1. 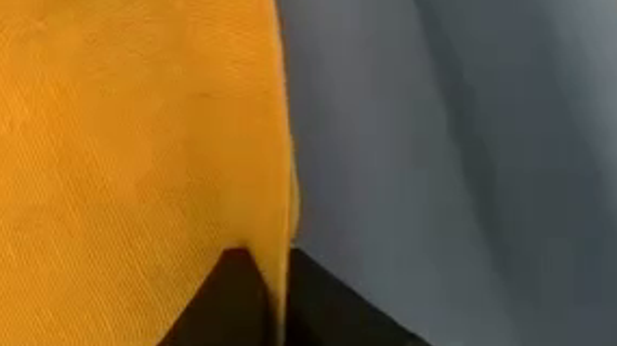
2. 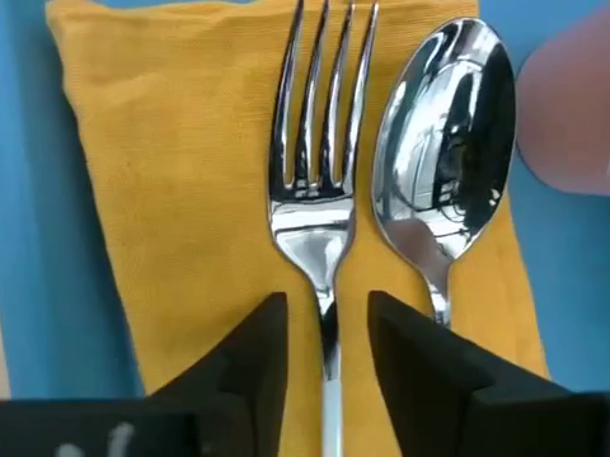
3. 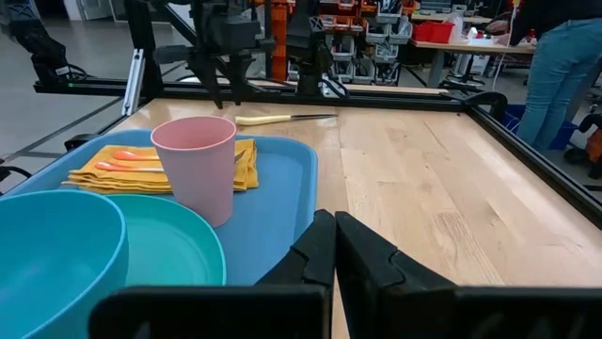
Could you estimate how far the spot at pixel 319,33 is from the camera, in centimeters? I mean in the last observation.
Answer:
62.6 cm.
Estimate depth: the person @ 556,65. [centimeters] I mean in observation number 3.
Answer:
Around 177.4 cm.
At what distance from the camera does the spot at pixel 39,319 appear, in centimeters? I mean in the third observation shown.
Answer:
It's roughly 23.9 cm from the lens.
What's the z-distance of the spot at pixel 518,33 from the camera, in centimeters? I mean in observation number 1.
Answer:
About 10.2 cm.
